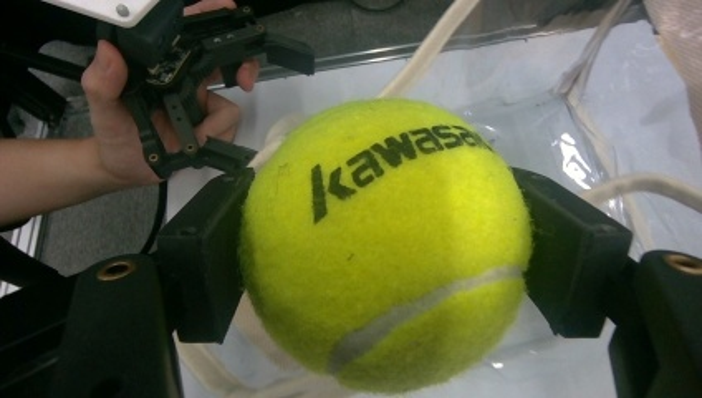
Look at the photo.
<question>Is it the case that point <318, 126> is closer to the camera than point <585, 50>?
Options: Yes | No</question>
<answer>Yes</answer>
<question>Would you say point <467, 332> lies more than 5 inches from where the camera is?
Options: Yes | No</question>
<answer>No</answer>
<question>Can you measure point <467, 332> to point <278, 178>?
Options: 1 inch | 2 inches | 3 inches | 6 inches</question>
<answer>2 inches</answer>
